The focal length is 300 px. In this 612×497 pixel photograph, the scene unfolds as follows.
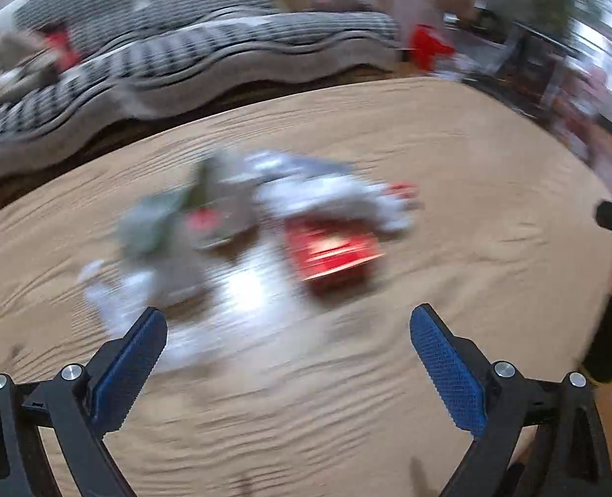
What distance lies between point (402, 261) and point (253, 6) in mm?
1336

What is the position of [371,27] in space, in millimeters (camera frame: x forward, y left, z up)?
(863, -255, 789)

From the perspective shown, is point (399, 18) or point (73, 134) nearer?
point (73, 134)

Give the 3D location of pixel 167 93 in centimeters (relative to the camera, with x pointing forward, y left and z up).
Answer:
(68.5, 37.5, 42.0)

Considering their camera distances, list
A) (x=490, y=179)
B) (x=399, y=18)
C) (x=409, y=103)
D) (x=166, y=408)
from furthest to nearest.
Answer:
(x=399, y=18) > (x=409, y=103) > (x=490, y=179) > (x=166, y=408)

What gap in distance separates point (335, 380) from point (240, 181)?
0.170 metres

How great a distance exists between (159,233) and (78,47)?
1.231 m

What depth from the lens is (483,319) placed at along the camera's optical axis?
218mm

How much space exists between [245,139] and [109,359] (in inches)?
13.94

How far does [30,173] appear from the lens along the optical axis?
58.0 cm

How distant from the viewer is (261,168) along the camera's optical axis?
30.3cm

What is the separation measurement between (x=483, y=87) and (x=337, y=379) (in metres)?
1.404

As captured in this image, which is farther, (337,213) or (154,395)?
(337,213)

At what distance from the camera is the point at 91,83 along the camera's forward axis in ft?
1.874

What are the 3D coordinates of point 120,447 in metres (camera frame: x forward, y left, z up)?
(0.149, 0.127, -0.146)

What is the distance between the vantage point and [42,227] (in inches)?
10.80

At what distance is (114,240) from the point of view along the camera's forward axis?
0.266 metres

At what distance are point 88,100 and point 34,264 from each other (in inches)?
23.31

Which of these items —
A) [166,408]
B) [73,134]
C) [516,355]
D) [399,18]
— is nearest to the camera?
[166,408]

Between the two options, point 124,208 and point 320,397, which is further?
point 124,208

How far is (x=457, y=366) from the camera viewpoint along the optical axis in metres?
0.075

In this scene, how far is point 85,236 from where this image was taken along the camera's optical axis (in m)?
0.269

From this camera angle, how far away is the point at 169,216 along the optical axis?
206 millimetres
